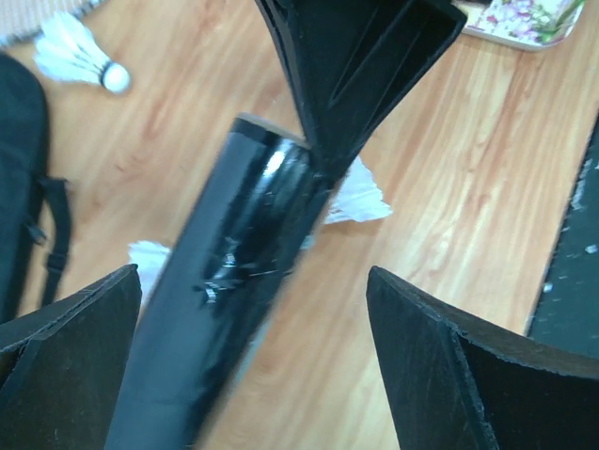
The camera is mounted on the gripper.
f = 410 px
Q: Which of the shuttlecock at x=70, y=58 or the dark tube does not have the other one to its right, from the camera's view?
A: the dark tube
Q: Which side of the dark tube is the inner side, facing the shuttlecock, in the image, left or right?
A: left
Q: Suppose the photo is turned upside down. Does the shuttlecock end up nearer the bottom than the dark tube?
A: yes
